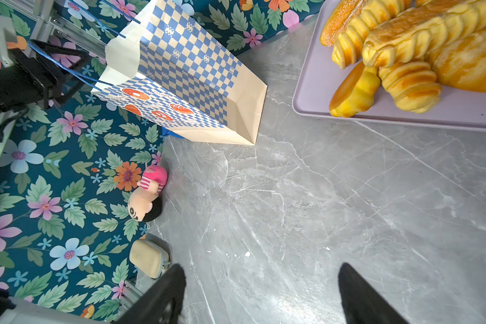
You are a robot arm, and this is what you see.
**Going to the ridged twisted roll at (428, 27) and then back again, does the gripper move rightward first, in the camera's view?**
yes

**Suppose the ridged twisted roll moved straight down the image without any sideways drift. Would it end up in the right half of the frame?**
yes

